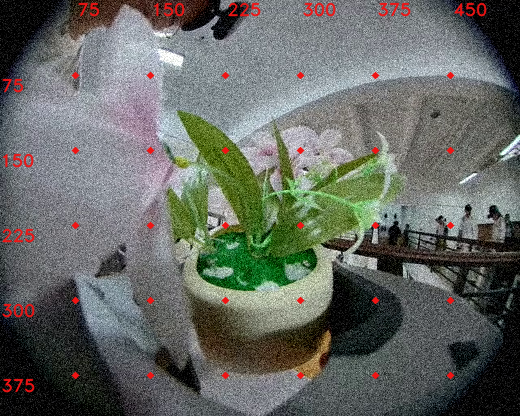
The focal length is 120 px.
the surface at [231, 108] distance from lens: 232.6 cm
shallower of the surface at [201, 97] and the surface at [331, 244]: The surface at [331, 244]
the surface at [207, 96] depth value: 215.3 cm
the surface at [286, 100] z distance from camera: 108.2 cm
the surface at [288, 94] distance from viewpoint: 107.5 cm
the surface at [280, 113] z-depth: 111.4 cm
